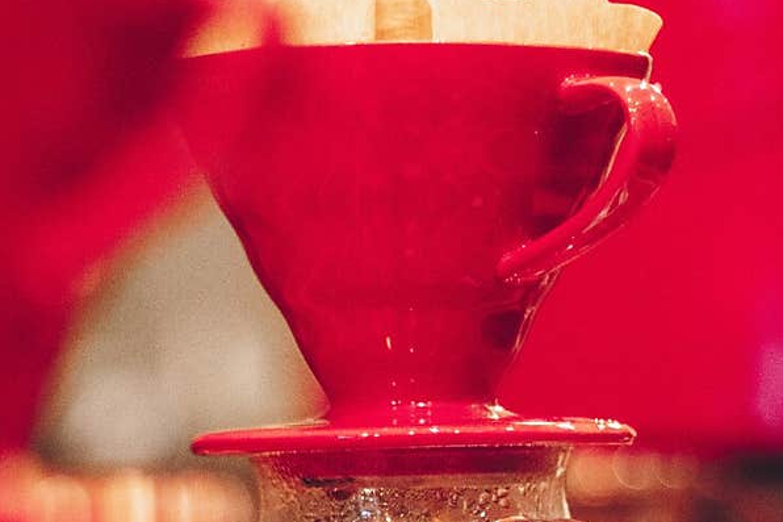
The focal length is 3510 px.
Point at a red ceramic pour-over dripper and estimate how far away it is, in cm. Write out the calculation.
Position in the image: (423, 218)
Edges: (197, 446), (628, 54)
Size in the image = √((628 - 197)² + (446 - 54)²) = 583 px
Actual size ≈ 14.0 cm
Distance from the camera = focal length · actual size / size in the image = 3510 · 14.0 / 583 = 84.3 cm
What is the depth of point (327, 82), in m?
0.830
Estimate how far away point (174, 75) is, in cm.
58.5
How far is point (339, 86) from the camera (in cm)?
83.0
